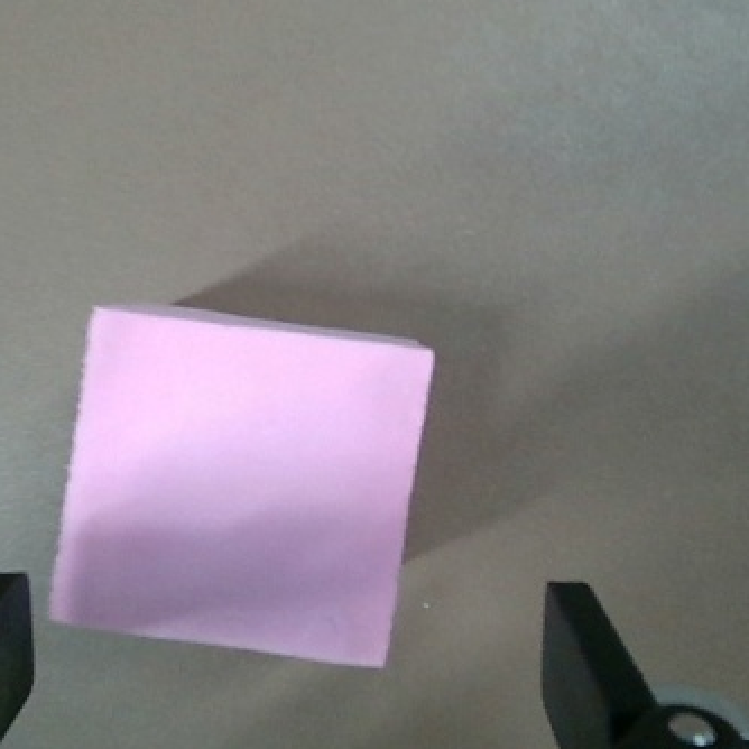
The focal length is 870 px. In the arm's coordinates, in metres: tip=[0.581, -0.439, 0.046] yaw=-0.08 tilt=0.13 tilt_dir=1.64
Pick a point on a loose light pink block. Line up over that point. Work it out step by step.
Loose light pink block: at (241, 485)
Spot straight below the gripper: (288, 625)
Offset right in the image ~ -0.007 m
Offset up in the image ~ 0.029 m
Image right, in the arm's axes = (cos(yaw), sin(yaw)) = (cos(-0.08), sin(-0.08)) = (0.997, -0.080)
Image up, in the arm's axes = (-sin(yaw), cos(yaw)) = (0.080, 0.997)
Move = offset right * image right + offset up * image up = -0.007 * (0.997, -0.080) + 0.029 * (0.080, 0.997) = (-0.005, 0.029) m
New position = tip + move = (0.581, -0.439) + (-0.005, 0.029) = (0.576, -0.410) m
Distance to move = sqrt((-0.005)**2 + 0.029**2) = 0.029 m
Lined up already (within 0.02 m)? 0.029 >= 0.02, so no
